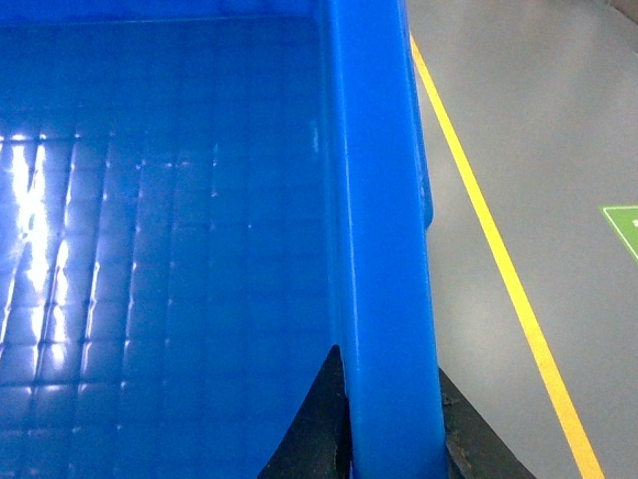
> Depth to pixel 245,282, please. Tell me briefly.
Roughly 23.8 centimeters from the viewpoint.
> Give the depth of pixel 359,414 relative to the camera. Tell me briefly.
Maybe 7.0 centimeters.
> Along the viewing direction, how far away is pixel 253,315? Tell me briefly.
I'd say 23.2 centimeters.
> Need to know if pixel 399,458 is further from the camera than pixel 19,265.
no
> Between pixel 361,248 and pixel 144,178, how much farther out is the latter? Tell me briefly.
18.1 centimeters behind.
